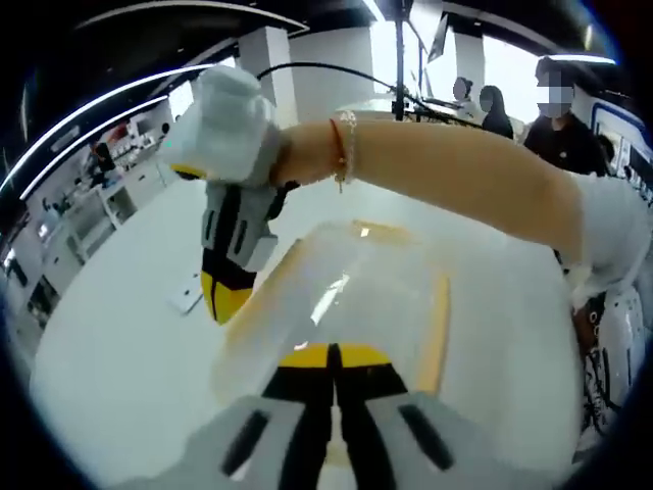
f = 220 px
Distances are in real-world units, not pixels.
Input: Give me the direct distance from pixel (183, 342) to pixel (335, 102).
Output: Roughly 510.1 cm.
Input: So how far away from us is pixel (231, 256) in this picture?
Output: Roughly 15.6 cm.
Input: please estimate depth for pixel (400, 150)
Output: Roughly 14.2 cm.
Input: Looking at this photo, would you say pixel (242, 301) is nearer to the camera than pixel (392, 262)?
Output: Yes.
Input: Seen from the camera, which is farther off, pixel (183, 342) or pixel (335, 102)?
Output: Pixel (335, 102).
Input: How far from the camera would you say pixel (360, 217) is?
Output: Roughly 36.8 cm.
